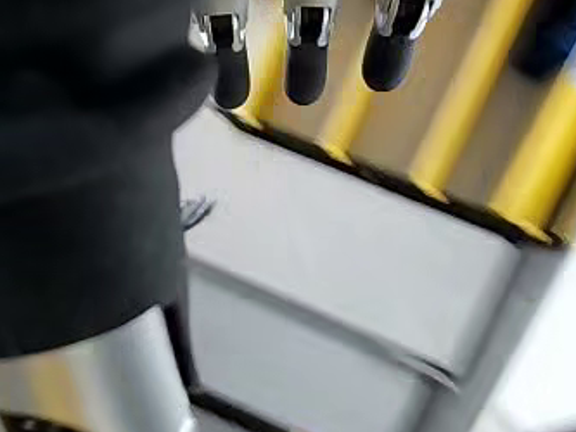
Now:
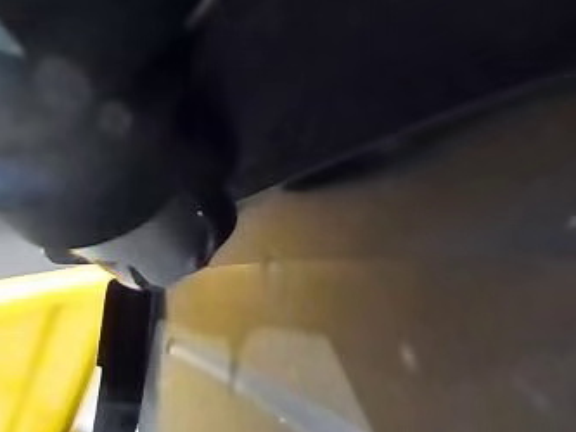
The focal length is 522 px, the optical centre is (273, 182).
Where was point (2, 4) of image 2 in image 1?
on the gripper
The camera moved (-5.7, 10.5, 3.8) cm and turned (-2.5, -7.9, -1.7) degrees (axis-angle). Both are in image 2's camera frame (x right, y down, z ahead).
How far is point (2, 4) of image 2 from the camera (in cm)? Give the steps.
Match in image 1: it moves with the camera, so can't triangulate
Depth ~ 6.1 cm
